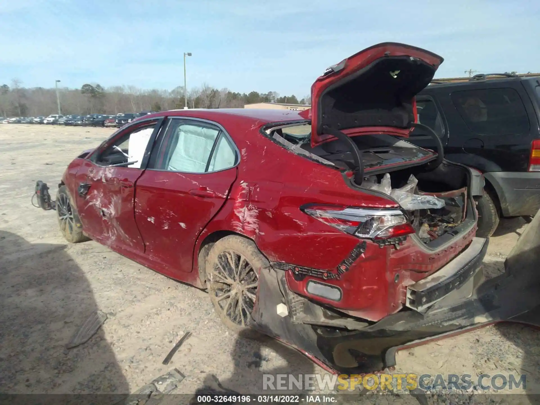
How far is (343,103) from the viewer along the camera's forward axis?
2.71 meters

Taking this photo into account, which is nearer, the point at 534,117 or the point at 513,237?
the point at 534,117

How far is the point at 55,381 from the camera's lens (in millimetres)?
2521

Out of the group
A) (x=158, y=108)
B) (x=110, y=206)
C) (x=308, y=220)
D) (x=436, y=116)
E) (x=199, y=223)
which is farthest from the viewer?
(x=158, y=108)

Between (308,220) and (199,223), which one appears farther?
(199,223)

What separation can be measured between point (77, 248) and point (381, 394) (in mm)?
3991

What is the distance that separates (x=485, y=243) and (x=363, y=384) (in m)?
1.59

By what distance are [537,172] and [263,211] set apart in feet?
11.3

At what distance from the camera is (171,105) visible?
2879 inches

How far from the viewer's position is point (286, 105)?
16.6 metres

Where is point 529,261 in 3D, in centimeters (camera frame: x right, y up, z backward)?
(226, -52, -326)

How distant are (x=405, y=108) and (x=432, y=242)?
117 centimetres

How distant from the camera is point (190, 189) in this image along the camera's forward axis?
3006 millimetres

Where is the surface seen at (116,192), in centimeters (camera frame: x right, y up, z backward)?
(-155, 10, -377)

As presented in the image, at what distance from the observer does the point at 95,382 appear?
252cm

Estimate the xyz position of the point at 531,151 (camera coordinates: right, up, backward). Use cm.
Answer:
(290, 57, -415)

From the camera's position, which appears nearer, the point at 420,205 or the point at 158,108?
the point at 420,205

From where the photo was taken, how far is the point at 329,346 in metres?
2.38

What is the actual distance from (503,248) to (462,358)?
2456 mm

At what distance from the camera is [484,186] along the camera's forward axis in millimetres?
4484

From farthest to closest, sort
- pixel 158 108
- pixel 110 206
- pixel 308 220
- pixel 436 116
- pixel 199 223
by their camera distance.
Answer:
pixel 158 108 > pixel 436 116 > pixel 110 206 > pixel 199 223 > pixel 308 220

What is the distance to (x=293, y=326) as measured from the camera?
250 centimetres

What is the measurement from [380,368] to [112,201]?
2.96 m
